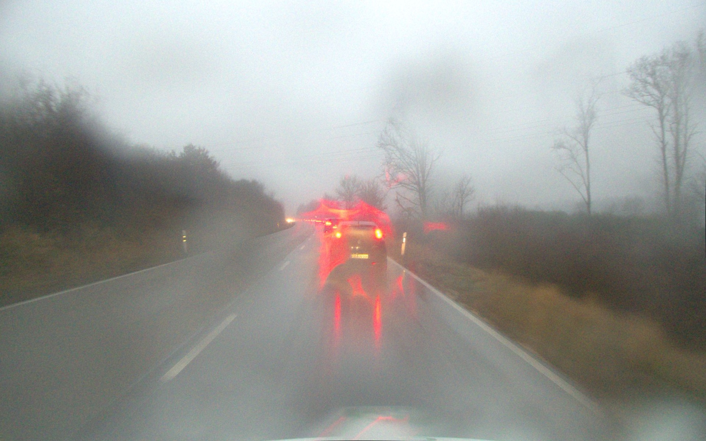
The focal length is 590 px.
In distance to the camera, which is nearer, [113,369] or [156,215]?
[113,369]

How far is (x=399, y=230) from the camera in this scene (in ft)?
83.3

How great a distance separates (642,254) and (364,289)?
23.7 ft

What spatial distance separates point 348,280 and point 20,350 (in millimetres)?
9937

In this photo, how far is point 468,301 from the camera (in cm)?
1110

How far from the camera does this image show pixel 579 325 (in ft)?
27.0

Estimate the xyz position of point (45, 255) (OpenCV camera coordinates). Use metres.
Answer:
(-9.32, 1.09, 17.64)

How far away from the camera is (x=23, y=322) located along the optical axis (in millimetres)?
8744

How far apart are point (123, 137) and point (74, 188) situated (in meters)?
4.21

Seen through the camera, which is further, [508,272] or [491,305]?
[508,272]

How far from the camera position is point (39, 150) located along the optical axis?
22333 millimetres

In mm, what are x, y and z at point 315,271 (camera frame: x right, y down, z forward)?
(-1191, 1425, 16284)

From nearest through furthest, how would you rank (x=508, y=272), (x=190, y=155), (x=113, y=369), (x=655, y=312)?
(x=113, y=369) < (x=655, y=312) < (x=508, y=272) < (x=190, y=155)

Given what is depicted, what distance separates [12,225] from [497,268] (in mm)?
15920

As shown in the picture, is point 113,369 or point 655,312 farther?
point 655,312

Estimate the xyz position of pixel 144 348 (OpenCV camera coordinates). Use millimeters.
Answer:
(-2547, 1492, 7048)

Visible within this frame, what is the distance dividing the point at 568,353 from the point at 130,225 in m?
25.6

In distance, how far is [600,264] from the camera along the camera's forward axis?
15.3 m

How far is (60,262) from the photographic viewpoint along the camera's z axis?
1800 cm

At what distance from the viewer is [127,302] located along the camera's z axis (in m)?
10.8

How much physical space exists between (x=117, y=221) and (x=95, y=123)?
15.4 ft

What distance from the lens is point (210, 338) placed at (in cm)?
762

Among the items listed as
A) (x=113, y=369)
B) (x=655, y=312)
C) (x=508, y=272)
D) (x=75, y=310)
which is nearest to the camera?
(x=113, y=369)
